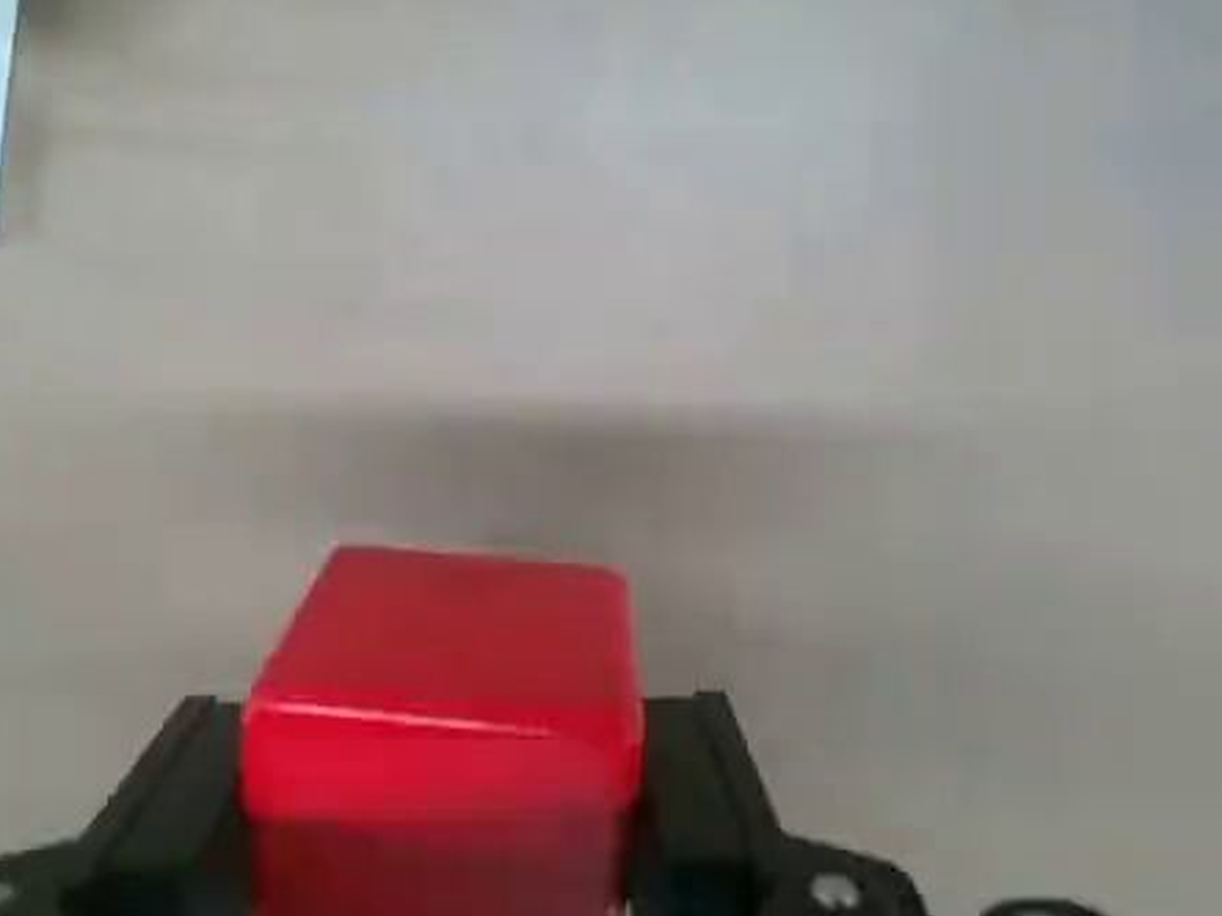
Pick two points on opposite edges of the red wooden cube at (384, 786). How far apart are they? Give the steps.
Actual size ≈ 4.4 cm
Edges: (241, 773), (631, 810)
Size in the image = √((631 - 241)² + (810 - 773)²) = 392 px
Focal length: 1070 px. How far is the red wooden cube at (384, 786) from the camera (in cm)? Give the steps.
Depth = focal length × actual size / size in the image = 1070 × 4.4 / 392 = 12.0 cm
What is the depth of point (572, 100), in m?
0.266
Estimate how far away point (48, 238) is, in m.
0.279
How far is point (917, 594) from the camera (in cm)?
27.3
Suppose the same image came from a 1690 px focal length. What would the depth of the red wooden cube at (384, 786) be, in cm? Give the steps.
Depth = focal length × actual size / size in the image = 1690 × 4.4 / 392 = 19.0 cm
